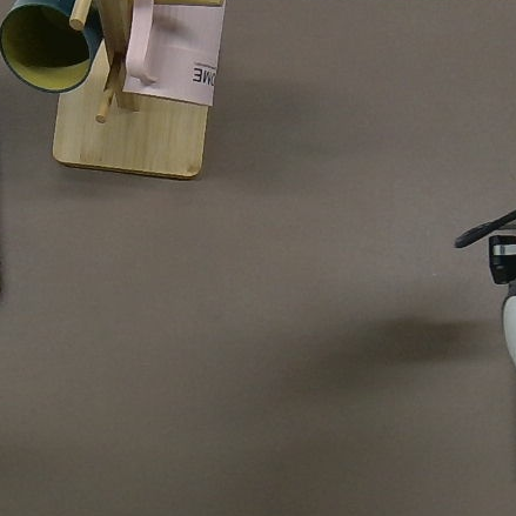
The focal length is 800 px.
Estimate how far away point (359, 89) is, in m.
0.880
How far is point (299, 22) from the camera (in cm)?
88.5
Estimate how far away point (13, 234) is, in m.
0.870
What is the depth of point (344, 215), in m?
0.870
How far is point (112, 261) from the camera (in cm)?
86.3
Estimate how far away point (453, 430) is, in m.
0.847
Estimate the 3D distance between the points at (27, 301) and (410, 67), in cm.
48.9
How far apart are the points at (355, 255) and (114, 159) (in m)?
0.278
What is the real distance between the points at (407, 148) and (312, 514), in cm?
40.8
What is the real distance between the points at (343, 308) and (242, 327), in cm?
11.0
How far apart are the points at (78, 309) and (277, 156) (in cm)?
27.3
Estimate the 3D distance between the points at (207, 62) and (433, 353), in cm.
38.1
